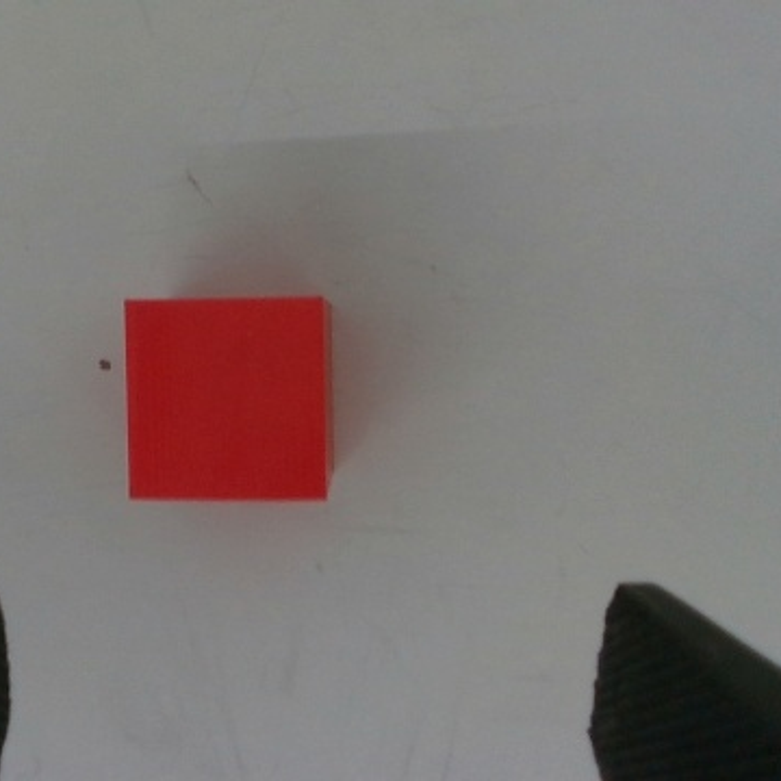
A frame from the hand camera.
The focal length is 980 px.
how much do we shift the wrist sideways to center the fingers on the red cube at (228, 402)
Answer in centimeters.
Close to 1.2 centimeters left.

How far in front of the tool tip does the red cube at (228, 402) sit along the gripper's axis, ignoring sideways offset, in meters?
It's 0.127 meters.

